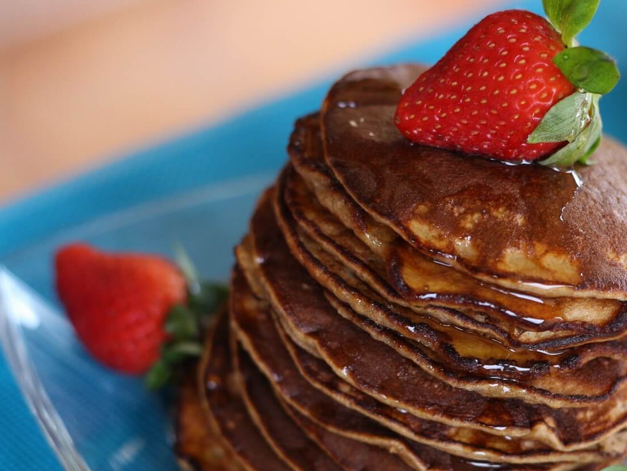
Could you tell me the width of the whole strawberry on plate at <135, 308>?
3.2 cm
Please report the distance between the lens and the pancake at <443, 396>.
31.6 cm
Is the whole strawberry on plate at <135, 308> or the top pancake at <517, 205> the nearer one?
the top pancake
